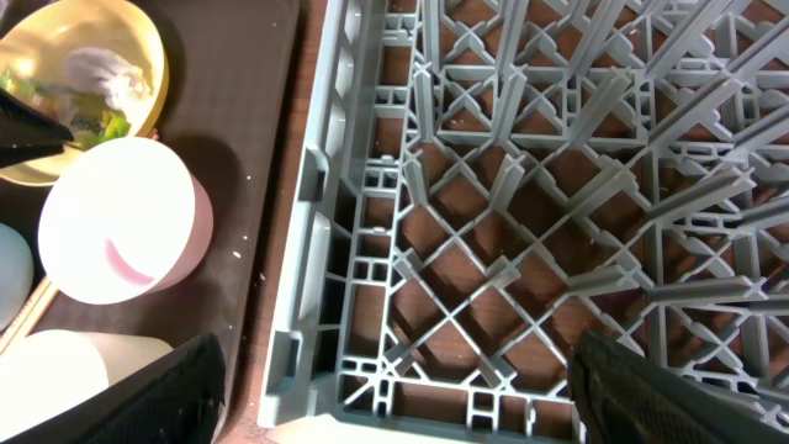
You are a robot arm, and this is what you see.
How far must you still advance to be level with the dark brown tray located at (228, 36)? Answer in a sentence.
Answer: Moving straight along its axis, the tool tip reaches the level of the dark brown tray located at (228, 36) after 12.9 in.
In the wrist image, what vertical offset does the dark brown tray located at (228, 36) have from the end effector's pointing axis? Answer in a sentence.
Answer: Looking through the wrist camera, the vertical separation between the gripper's forward line and the dark brown tray located at (228, 36) is 2.9 in up.
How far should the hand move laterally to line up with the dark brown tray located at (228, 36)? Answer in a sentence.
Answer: The left-right offset of the dark brown tray located at (228, 36) with respect to the end effector is 5.9 in left.
